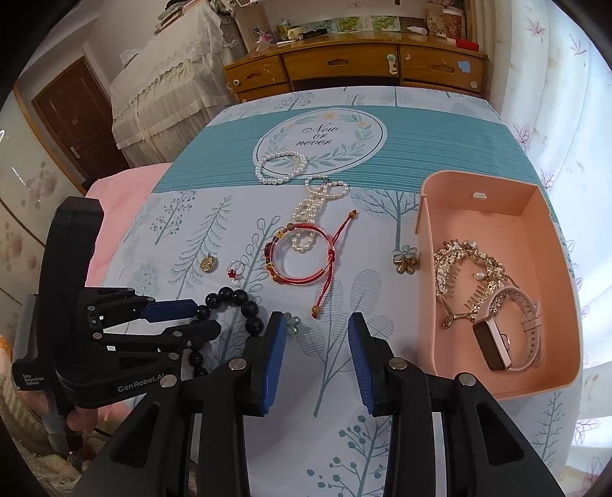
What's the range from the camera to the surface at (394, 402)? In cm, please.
6.3 cm
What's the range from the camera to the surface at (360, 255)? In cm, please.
20.3 cm
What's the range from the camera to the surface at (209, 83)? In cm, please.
88.3 cm
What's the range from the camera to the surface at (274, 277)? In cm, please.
20.4 cm
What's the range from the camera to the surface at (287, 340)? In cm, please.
18.0 cm
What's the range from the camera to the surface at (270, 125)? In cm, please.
37.7 cm
